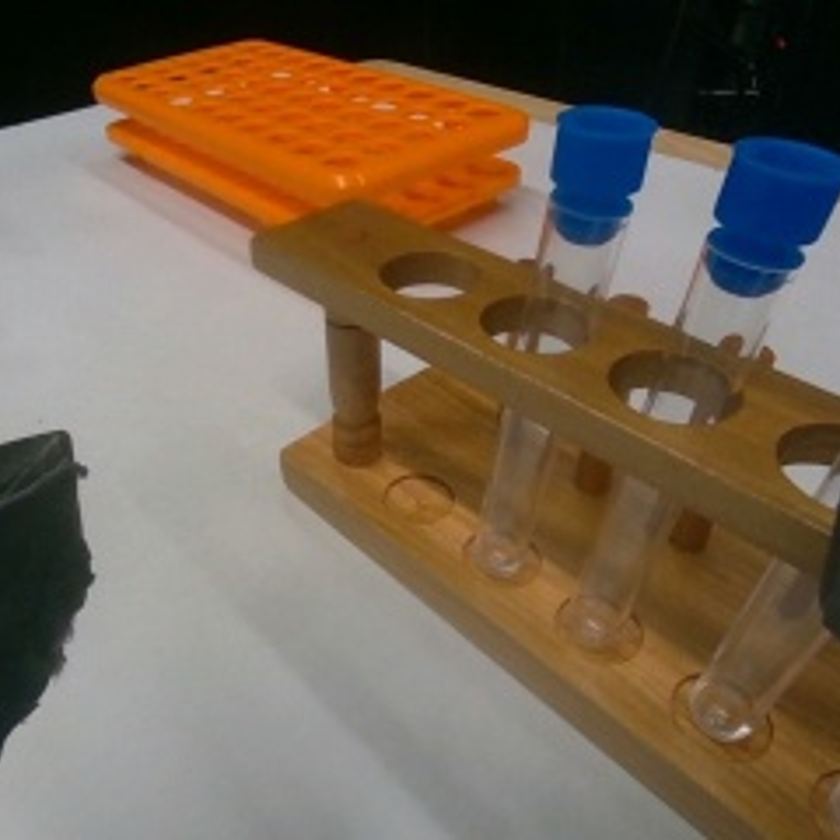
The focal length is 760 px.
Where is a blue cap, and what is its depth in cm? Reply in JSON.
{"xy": [603, 141], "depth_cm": 11.9}
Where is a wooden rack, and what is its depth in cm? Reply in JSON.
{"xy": [386, 470], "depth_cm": 22.2}
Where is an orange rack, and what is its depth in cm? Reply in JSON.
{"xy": [278, 127], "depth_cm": 36.7}
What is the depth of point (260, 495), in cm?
23.8
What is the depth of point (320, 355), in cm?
29.7
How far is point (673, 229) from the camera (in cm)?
37.2
